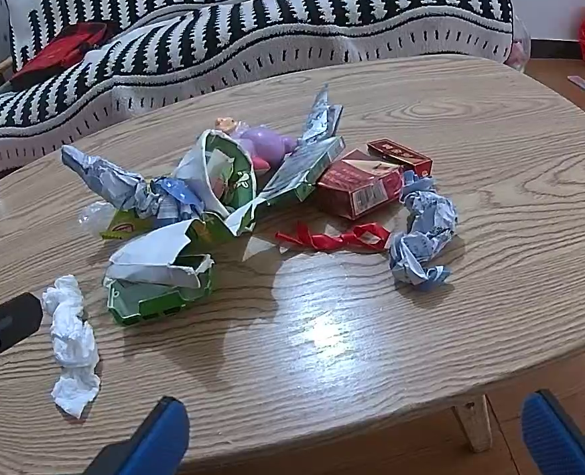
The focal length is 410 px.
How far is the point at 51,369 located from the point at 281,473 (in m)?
0.451

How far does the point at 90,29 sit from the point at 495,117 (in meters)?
1.350

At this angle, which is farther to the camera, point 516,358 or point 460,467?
point 460,467

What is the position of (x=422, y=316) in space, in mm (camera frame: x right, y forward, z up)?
(81, 244, -49)

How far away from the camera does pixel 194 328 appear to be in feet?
0.903

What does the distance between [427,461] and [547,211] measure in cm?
45.3

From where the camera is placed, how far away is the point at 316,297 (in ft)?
0.899

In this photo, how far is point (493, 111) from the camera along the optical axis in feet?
1.394

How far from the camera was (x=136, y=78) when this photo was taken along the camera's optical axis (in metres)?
0.919

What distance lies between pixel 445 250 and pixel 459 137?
0.170m

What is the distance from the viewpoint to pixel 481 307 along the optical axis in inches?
9.38

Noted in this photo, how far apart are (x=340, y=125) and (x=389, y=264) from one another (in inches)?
8.71

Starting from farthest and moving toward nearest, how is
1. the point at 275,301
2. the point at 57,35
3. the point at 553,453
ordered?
the point at 57,35 > the point at 275,301 > the point at 553,453

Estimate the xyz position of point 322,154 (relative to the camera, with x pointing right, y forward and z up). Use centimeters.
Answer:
(2.4, 33.9, 7.0)

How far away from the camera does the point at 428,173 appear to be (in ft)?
1.098

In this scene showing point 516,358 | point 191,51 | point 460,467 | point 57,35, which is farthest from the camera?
point 57,35

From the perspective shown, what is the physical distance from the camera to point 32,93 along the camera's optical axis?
0.968 metres

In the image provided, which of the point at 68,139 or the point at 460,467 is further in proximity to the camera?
the point at 68,139

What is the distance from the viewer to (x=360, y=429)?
0.675ft

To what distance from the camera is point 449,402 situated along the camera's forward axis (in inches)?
8.08

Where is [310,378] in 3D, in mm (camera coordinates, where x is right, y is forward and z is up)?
(9, 229, -82)

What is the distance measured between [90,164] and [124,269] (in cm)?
8.9

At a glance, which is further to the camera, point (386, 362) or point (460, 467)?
point (460, 467)
